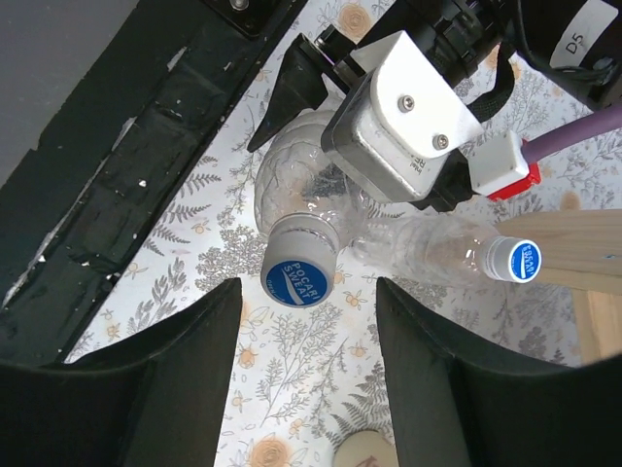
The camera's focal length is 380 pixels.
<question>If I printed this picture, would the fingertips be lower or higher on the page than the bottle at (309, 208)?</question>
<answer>lower</answer>
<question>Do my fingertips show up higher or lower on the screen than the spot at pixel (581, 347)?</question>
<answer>higher</answer>
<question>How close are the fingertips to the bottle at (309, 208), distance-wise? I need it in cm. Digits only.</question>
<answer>3</answer>
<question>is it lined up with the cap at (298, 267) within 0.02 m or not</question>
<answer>yes</answer>
